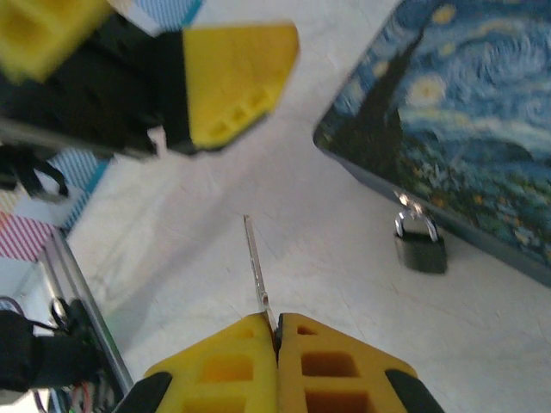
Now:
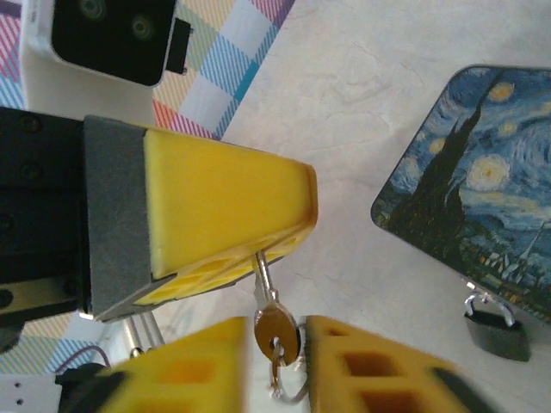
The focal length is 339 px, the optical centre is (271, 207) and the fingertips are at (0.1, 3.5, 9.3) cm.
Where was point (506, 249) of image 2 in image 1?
[437, 159]
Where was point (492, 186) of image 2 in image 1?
[429, 103]
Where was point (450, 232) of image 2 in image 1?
[388, 148]
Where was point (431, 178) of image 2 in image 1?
[373, 100]
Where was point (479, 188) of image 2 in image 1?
[417, 106]
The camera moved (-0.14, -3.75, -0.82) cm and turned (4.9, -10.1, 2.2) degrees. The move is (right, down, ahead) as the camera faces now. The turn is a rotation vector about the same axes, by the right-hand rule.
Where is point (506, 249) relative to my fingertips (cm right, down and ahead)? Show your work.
Match in image 1: (437, 159)
Lens distortion: small
With the camera's turn undone = (437, 159) rotated by (-4.9, 10.1, -2.2) degrees = (515, 176)
Parallax in y = 176 - 249 = -73 px
Pixels from centre = 176 - 207 = -31 px
Depth = (focal length * move down - pixels from centre * move ahead) / parallax = (339 * (-3.75) - (-31) * (-0.82)) / (-73) = (-1271.25 - 25.42) / (-73) = -1296.67 / (-73) = 17.8 cm
Right of the camera ~ 12.5 cm
Down from the camera ~ 2.2 cm
Offset = (right, down, depth) - fingertips = (12.5, 2.2, 17.8) - (0.1, 3.5, 9.3) = (12.4, -1.3, 8.5) cm
Between the fingers? no
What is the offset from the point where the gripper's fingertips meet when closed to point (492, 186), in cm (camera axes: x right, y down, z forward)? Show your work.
Match in image 1: (429, 103)
Lens distortion: small
With the camera's turn undone = (429, 103) rotated by (-4.9, 10.1, -2.2) degrees = (500, 117)
Parallax in y = 117 - 186 = -69 px
Pixels from centre = 117 - 207 = -90 px
Depth = (focal length * move down - pixels from centre * move ahead) / parallax = (339 * (-3.75) - (-90) * (-0.82)) / (-69) = (-1271.25 - 73.8) / (-69) = -1345.05 / (-69) = 19.5 cm
Right of the camera ~ 12.9 cm
Down from the camera ~ -1.2 cm
Offset = (right, down, depth) - fingertips = (12.9, -1.2, 19.5) - (0.1, 3.5, 9.3) = (12.8, -4.7, 10.2) cm
Between the fingers? no
